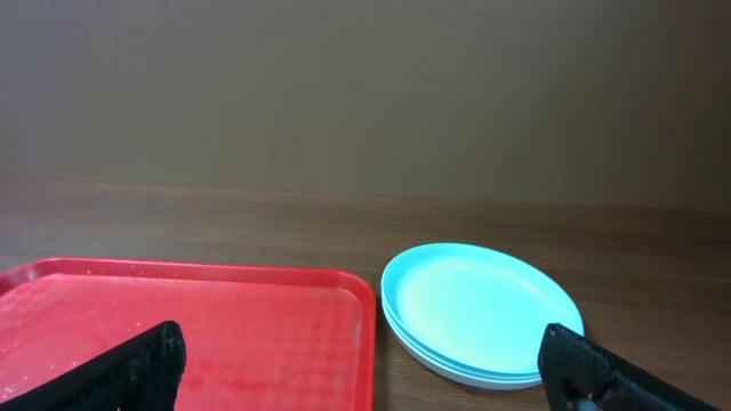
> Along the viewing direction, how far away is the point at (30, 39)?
0.571 metres.
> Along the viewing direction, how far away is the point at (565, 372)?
0.083 metres.
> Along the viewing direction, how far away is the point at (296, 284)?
0.398 metres.
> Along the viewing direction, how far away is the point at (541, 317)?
0.355 metres.
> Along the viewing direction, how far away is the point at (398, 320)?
0.321 metres.
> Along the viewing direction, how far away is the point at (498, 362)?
0.309 metres.
